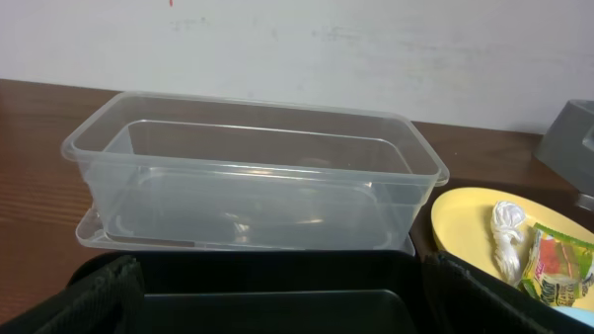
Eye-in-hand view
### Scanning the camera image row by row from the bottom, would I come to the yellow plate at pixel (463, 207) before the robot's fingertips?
No.

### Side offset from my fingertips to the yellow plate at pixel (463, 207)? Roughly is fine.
Taken left-right from the claw, the yellow plate is located 223 millimeters right.

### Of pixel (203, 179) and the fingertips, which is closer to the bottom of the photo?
The fingertips are nearer the bottom of the photo than pixel (203, 179).

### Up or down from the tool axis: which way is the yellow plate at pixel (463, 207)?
For pointing at the yellow plate at pixel (463, 207), the required vertical shift in gripper coordinates is down.

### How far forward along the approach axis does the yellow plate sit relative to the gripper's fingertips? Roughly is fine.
The approach-axis offset between the TCP and the yellow plate is 252 millimeters.

